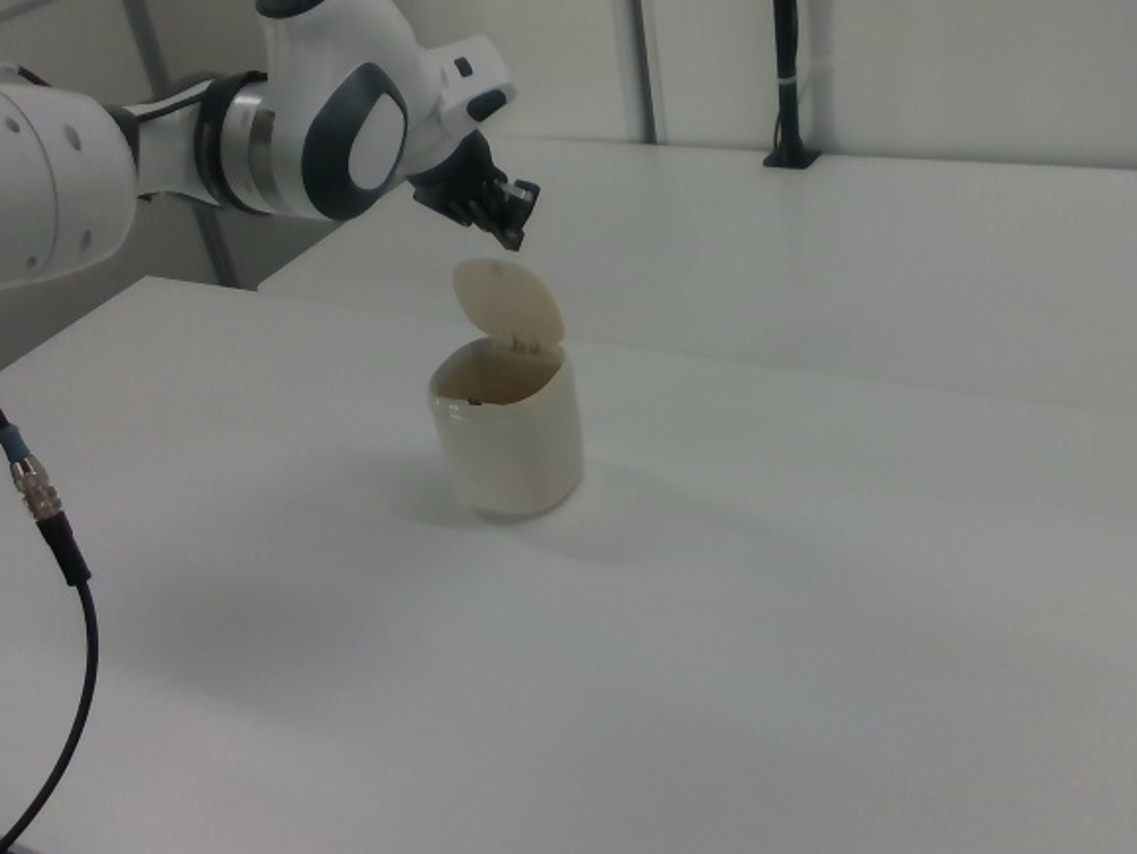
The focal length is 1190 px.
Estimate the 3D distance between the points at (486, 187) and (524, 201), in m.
0.035
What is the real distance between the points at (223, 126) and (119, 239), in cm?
19.6
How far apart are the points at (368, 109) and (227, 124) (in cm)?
10.5
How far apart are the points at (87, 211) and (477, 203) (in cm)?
43.2
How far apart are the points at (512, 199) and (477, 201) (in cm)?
3.1
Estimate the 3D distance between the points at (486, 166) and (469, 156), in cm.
2.6
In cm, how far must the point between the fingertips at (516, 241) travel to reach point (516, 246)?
1.3
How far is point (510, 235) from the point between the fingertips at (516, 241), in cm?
2.6
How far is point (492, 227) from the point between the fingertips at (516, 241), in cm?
3.7
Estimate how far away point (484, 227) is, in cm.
111.3
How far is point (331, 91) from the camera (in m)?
0.842
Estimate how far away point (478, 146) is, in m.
1.009
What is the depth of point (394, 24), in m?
0.881
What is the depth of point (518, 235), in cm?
112.6
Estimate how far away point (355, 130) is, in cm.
84.2
